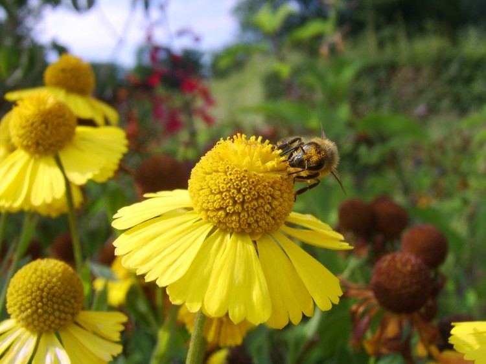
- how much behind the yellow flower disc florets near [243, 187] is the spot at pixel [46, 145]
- About 1.2 in
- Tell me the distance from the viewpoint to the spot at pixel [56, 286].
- About 5.0 in
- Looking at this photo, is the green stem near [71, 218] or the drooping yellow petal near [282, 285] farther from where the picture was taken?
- The green stem
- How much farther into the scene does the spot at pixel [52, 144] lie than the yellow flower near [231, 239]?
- About 1.3 in
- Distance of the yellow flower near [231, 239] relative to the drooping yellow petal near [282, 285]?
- About 0.4 in
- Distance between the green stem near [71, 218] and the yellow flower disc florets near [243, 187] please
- About 1.6 in
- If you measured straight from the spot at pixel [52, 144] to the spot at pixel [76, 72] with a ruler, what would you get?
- About 1.4 in
